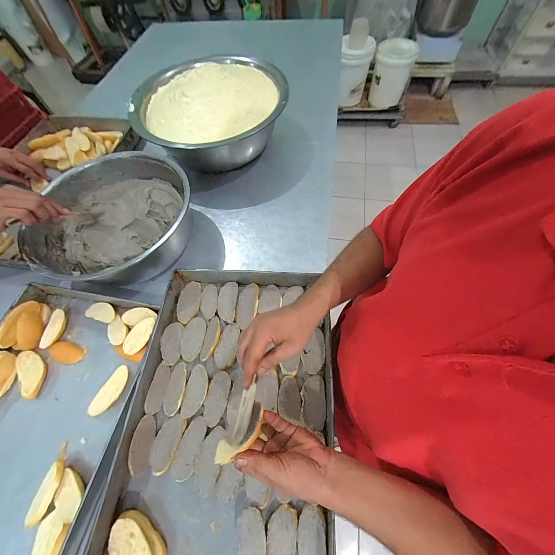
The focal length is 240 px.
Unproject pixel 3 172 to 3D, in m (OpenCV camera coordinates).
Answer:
(-0.835, -0.321, 0.746)

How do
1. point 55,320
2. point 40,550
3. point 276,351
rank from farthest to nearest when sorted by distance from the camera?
point 55,320 → point 40,550 → point 276,351

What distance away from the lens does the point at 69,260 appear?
0.62 metres

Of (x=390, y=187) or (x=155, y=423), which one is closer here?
(x=155, y=423)

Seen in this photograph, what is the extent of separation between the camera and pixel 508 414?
0.17 metres

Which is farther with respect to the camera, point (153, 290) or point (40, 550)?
point (153, 290)

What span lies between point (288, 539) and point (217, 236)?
2.152 ft

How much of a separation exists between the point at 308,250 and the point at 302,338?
0.34 meters

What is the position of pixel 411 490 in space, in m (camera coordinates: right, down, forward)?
(0.167, 0.265, 0.305)

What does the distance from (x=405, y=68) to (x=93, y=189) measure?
7.417ft

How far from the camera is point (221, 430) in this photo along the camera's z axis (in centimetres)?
45.6

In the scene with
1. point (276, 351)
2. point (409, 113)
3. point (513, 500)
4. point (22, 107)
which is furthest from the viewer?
point (409, 113)

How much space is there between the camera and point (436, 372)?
0.737 ft

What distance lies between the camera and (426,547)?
269 millimetres

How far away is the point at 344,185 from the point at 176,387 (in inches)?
66.44

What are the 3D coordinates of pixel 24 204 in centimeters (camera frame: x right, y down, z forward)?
(-50.2, -14.5, 48.5)

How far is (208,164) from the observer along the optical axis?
0.75m

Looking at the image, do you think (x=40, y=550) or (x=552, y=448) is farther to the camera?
(x=40, y=550)

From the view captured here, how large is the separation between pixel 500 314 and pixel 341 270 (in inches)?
9.62

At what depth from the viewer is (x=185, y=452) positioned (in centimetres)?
44.8

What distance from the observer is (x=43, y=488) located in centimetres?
42.7

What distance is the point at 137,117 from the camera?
0.72 m

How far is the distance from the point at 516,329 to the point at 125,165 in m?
0.84
